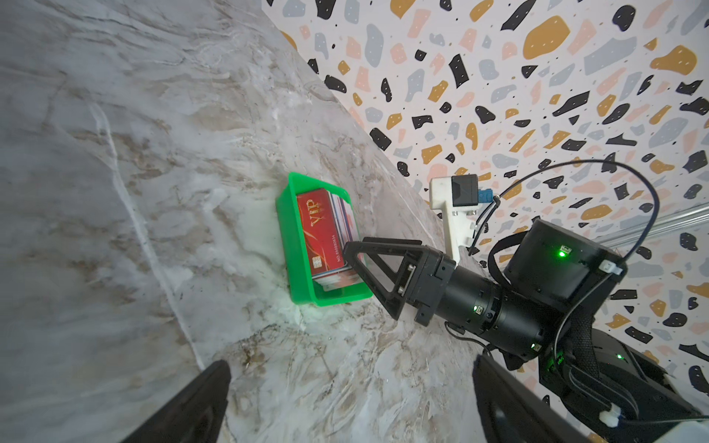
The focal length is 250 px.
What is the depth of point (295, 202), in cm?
25.2
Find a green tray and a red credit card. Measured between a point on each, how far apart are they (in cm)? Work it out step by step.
Green tray: pixel (306, 291), depth ≈ 23.6 cm
Red credit card: pixel (326, 259), depth ≈ 25.2 cm
Difference across the image ≈ 3.1 cm
Depth difference = 25.2 - 23.6 = 1.6 cm
Total distance = √(difference across the image² + depth difference²) = √(3.1² + 1.6²) = 3.5 cm
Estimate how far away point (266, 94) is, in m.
0.338
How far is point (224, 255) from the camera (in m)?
0.216
